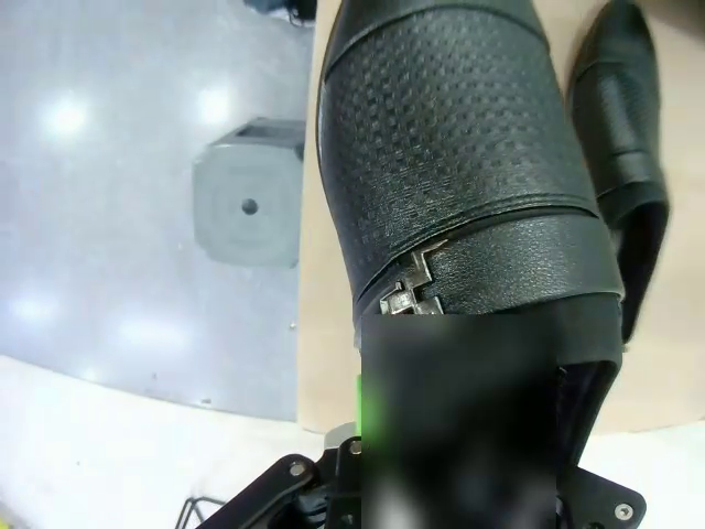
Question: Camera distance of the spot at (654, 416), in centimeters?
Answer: Along the camera's viewing axis, the spot at (654, 416) is 40.3cm out.

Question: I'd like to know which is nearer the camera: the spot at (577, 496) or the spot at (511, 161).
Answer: Between the spot at (511, 161) and the spot at (577, 496), the nearer to the camera turns out to be the spot at (577, 496).

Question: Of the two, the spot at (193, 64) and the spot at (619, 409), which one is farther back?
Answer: Of the pair the spot at (193, 64) and the spot at (619, 409), the one farther out is the spot at (193, 64).

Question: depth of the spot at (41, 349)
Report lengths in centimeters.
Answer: The distance between the camera and the spot at (41, 349) comes out to 154.5cm.

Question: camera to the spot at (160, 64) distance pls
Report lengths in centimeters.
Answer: Relative to the camera, the spot at (160, 64) sits at a depth of 106.1cm.

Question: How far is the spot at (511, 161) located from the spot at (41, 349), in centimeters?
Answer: The 3D distance between the spot at (511, 161) and the spot at (41, 349) comes to 221.1cm.

